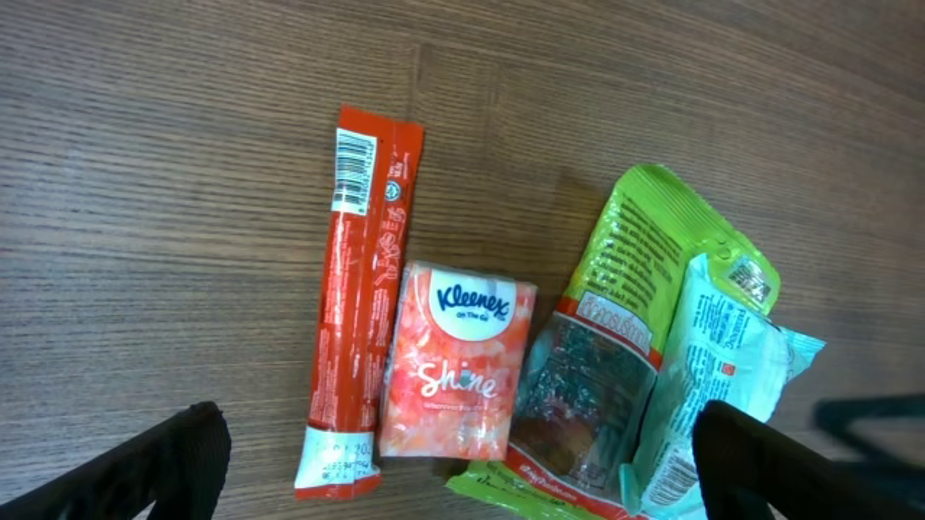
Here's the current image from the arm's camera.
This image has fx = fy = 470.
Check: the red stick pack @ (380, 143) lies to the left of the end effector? yes
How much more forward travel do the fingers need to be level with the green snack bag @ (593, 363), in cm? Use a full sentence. To be level with the green snack bag @ (593, 363), the gripper must still advance 9.5 cm.
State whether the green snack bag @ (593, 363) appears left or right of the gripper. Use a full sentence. Relative to the gripper, the green snack bag @ (593, 363) is on the right.
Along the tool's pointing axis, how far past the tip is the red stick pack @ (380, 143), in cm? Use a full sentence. The gripper's remaining advance to be level with the red stick pack @ (380, 143) is 11.9 cm.
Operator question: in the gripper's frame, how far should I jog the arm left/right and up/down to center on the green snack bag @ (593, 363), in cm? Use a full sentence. The alignment correction needed for the green snack bag @ (593, 363) in the end effector's frame is 5.8 cm to the right and 5.9 cm down.
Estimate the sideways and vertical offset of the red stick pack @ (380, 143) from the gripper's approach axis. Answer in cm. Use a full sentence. To line the gripper up with the red stick pack @ (380, 143) in its own frame, it should move 3.3 cm to the left and 3.2 cm up.
